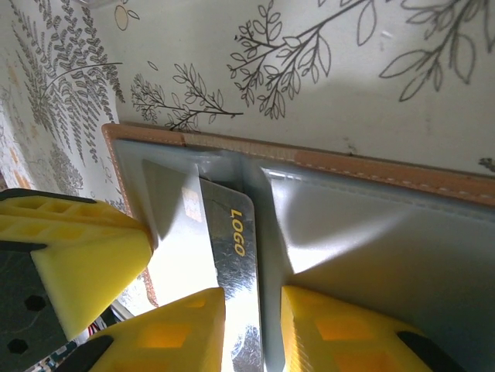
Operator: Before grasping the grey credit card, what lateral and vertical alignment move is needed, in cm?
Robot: left by 0.8 and up by 2.4
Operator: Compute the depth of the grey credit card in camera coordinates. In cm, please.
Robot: 9.6
